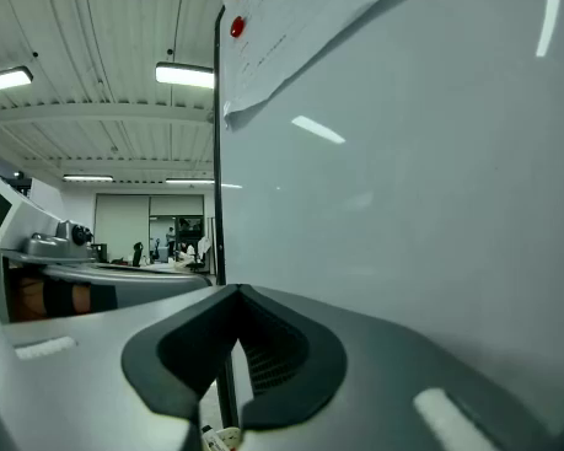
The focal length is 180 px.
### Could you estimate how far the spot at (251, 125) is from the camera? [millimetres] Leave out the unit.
156

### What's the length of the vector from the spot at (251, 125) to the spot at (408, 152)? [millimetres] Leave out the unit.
137

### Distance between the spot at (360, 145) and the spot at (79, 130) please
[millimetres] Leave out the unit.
3709

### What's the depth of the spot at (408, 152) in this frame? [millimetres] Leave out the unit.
64

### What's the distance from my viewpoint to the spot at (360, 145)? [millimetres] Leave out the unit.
80

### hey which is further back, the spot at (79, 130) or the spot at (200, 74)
spot at (79, 130)

